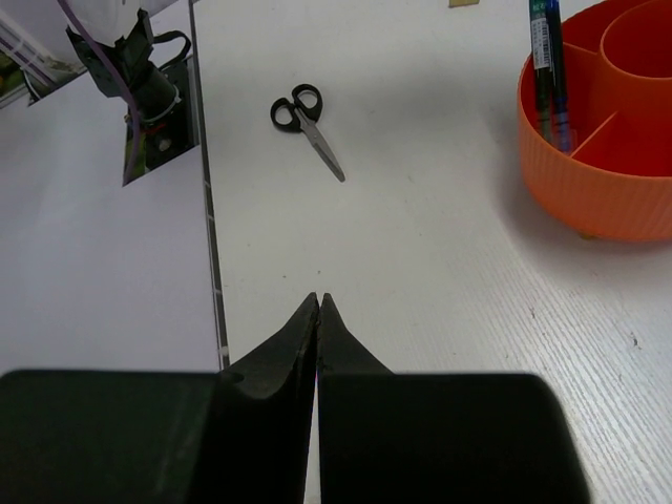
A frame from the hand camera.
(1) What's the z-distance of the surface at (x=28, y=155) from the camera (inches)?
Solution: about 27.2 in
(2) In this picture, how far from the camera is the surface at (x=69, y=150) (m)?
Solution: about 0.647 m
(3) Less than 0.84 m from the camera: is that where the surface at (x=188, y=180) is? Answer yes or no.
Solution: yes
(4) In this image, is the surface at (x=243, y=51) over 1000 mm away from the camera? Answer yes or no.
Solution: no
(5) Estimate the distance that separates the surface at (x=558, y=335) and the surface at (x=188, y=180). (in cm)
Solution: about 42.5 cm
